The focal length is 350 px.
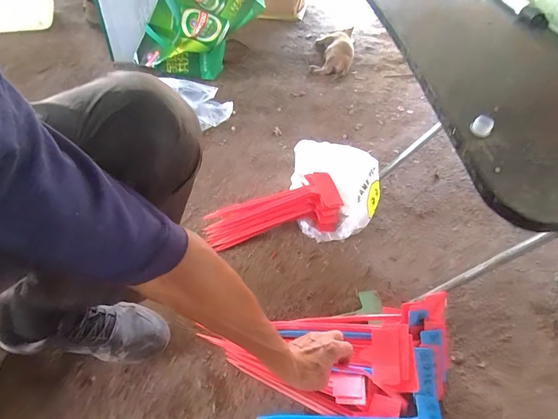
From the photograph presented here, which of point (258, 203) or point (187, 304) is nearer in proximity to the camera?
point (187, 304)

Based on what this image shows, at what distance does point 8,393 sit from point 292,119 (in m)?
0.948

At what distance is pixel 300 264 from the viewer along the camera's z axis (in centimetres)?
77.5

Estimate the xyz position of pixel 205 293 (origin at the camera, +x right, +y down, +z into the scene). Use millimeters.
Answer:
(-78, 90, 374)

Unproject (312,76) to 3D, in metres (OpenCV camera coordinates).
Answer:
(0.125, -0.495, 1.312)

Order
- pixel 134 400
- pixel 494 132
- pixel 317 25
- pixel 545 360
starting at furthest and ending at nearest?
pixel 317 25, pixel 545 360, pixel 134 400, pixel 494 132

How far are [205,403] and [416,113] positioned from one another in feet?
3.501

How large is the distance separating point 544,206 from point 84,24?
1.565 meters

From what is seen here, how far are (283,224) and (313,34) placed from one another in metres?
1.039

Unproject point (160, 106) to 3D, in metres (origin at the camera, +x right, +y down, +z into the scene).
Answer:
(-0.113, -0.098, 0.334)

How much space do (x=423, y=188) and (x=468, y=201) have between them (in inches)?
4.63

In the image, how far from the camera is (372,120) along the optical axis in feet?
3.802

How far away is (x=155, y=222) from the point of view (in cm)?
32.2

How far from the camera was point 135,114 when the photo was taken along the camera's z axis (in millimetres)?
334

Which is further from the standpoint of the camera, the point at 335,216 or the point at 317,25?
the point at 317,25

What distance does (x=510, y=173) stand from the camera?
0.304 m

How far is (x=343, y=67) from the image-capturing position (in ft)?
4.311

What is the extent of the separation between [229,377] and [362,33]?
151.0 centimetres

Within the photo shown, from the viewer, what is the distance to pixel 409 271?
0.788 meters

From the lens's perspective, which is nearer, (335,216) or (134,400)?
(134,400)

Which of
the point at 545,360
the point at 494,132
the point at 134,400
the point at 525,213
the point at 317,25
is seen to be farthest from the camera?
the point at 317,25

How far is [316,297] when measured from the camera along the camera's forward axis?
2.398 ft

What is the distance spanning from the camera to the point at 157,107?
0.334m
